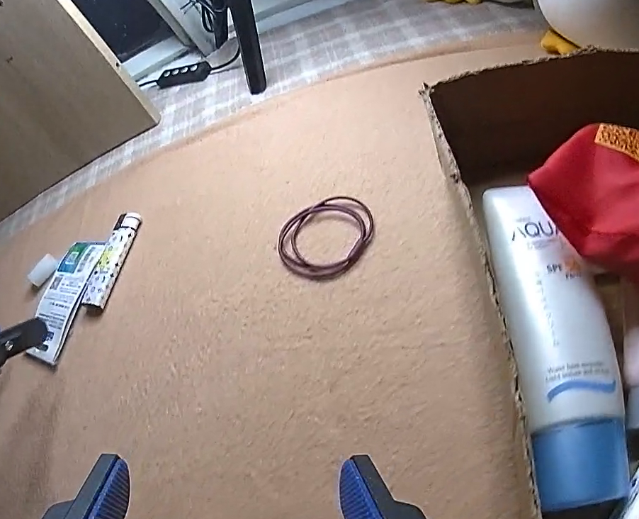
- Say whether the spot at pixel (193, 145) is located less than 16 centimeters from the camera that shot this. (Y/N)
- N
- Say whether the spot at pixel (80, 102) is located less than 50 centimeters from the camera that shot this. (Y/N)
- Y
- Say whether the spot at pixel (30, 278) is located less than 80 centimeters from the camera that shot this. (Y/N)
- Y
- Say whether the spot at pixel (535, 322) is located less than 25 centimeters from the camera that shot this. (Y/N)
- Y
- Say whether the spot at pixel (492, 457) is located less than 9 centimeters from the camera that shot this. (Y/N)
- N
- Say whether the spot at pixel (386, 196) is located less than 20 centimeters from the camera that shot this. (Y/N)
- N
